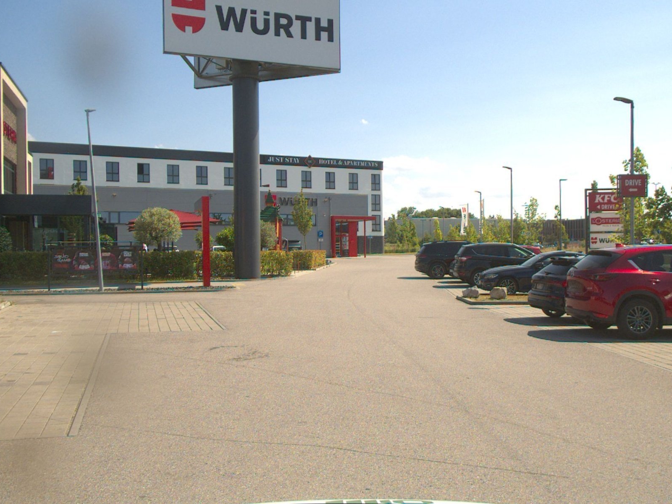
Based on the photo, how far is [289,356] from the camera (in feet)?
32.7

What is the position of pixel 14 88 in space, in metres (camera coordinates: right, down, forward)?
(-16.23, -7.84, 34.32)

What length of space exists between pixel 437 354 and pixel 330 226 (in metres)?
64.1

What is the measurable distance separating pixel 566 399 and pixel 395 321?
790cm

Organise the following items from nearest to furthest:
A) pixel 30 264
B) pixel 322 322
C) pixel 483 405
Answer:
1. pixel 483 405
2. pixel 322 322
3. pixel 30 264

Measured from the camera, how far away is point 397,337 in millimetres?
12208

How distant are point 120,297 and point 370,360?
1430cm

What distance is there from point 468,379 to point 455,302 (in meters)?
11.9

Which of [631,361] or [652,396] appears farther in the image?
[631,361]

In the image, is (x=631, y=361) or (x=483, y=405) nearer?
(x=483, y=405)

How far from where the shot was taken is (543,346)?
36.0 feet

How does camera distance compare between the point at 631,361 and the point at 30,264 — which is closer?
the point at 631,361

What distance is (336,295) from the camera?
22.8 m

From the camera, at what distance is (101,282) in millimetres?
28872

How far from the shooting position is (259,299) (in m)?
21.0

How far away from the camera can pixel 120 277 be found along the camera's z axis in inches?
1179

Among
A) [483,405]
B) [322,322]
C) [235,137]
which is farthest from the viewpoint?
[235,137]

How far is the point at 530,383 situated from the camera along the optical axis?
800cm

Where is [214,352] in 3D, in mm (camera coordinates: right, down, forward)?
(-1862, 1465, 10436)

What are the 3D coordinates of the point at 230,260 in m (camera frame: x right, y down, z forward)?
(-5.11, 0.37, 32.91)

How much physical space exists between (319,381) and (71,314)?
408 inches

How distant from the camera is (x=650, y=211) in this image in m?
31.0

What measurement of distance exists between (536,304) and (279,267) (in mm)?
18929
